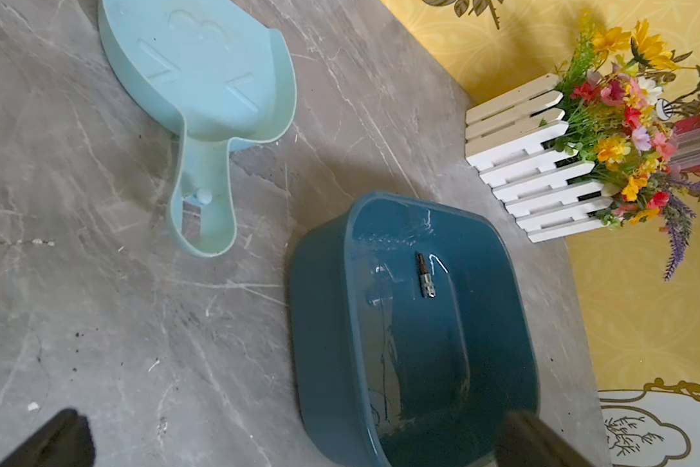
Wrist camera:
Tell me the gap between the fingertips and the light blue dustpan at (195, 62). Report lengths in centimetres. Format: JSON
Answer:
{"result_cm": 24.6}
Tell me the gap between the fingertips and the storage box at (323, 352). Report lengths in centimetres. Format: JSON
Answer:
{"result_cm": 16.5}
